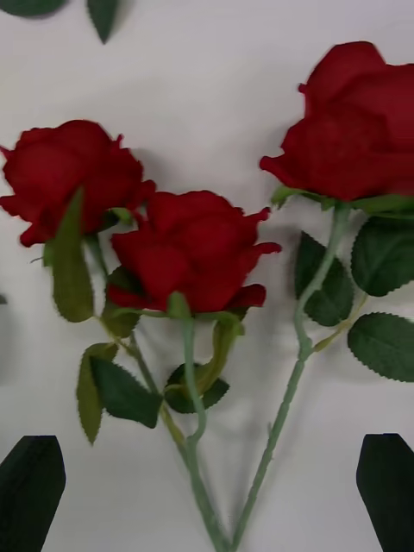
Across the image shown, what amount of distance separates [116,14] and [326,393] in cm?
28.2

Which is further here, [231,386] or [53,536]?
[53,536]

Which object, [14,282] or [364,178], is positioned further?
[14,282]

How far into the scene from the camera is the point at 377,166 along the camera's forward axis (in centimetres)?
13.7

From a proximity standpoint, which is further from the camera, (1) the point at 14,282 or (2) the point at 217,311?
(1) the point at 14,282

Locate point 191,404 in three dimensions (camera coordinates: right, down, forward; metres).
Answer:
(-0.007, 0.078, 0.207)

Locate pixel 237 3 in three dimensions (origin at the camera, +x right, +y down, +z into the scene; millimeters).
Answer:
(21, -165, 202)

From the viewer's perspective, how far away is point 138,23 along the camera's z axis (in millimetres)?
219

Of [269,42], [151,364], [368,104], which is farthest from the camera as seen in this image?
[151,364]

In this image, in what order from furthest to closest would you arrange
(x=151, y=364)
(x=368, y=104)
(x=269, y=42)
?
(x=151, y=364), (x=269, y=42), (x=368, y=104)

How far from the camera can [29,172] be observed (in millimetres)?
179

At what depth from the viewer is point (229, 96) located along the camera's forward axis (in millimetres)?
209

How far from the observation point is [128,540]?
26.5 centimetres

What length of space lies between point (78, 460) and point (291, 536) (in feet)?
0.554

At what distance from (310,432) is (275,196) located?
0.154 metres

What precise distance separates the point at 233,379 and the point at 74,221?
0.142m

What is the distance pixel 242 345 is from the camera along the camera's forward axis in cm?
22.3

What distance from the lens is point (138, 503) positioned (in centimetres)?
25.9

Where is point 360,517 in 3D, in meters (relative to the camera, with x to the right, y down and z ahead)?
(0.101, 0.154, 0.215)

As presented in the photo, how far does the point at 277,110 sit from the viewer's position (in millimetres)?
202

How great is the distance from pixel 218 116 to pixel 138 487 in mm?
273

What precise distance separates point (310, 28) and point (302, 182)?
0.347 ft

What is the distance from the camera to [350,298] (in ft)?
0.622
